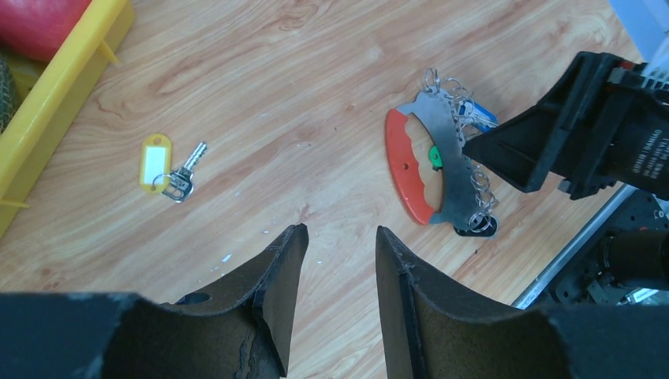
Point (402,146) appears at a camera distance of thirty-four centimetres.
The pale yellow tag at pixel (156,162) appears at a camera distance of twenty-seven centimetres.
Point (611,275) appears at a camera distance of thirty-seven centimetres.
